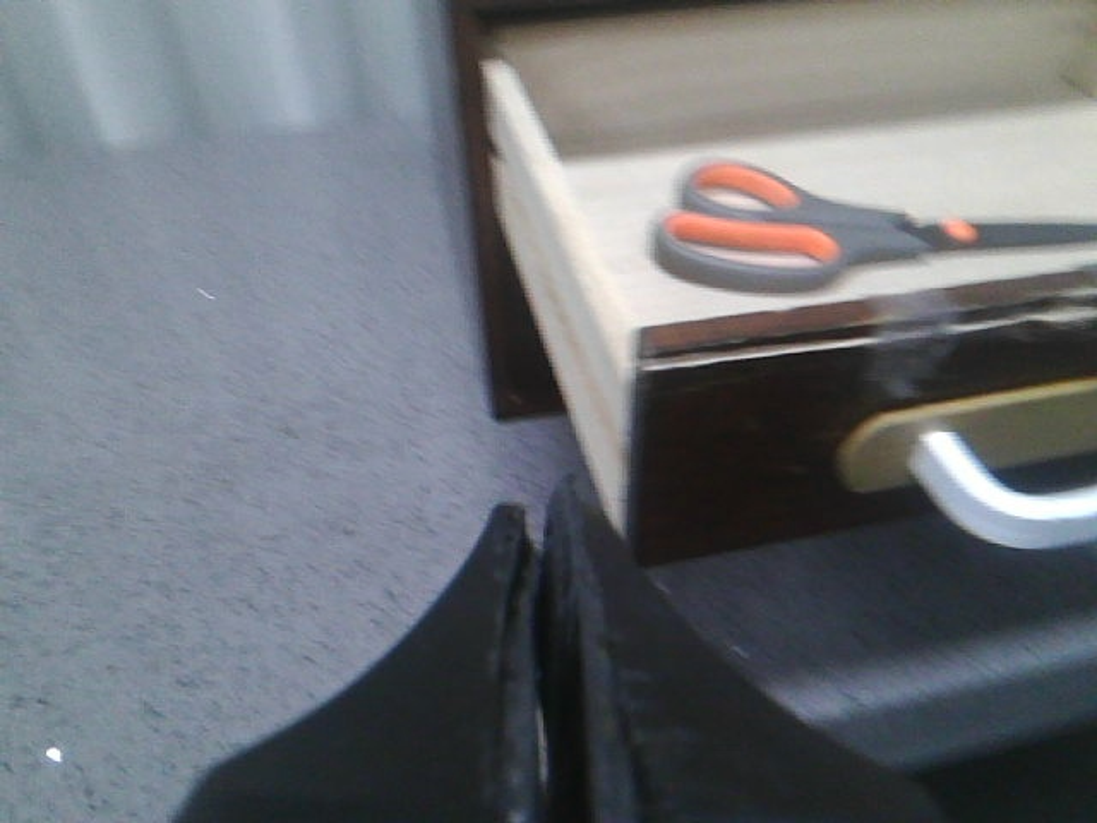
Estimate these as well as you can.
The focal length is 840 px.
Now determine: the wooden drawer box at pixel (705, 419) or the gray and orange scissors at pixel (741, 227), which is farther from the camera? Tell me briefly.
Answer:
the gray and orange scissors
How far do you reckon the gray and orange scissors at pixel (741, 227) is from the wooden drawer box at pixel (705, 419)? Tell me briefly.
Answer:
Looks like 15.0 cm.
